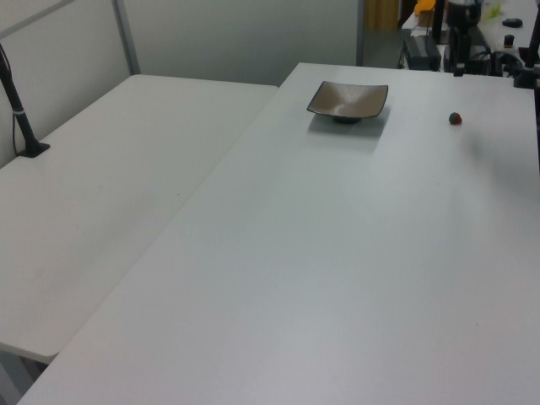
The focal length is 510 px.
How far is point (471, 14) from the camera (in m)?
1.19
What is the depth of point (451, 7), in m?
1.21
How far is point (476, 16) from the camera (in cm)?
120.0
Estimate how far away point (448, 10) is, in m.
1.22
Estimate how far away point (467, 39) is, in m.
1.19
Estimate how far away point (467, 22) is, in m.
1.20
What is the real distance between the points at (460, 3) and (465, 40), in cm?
8.5
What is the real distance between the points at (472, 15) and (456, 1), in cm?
5.3
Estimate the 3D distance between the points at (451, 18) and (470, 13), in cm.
4.2
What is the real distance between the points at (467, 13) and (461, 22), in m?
0.02
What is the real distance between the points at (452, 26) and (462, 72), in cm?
11.4
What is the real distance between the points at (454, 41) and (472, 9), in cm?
8.2
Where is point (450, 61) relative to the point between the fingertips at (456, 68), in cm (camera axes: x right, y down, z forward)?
-0.1, -2.8, 3.3
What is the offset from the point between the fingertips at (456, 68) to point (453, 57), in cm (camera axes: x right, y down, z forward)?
0.3, -3.6, 2.7
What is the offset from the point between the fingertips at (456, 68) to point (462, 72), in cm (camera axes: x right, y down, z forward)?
0.0, 2.2, -4.6
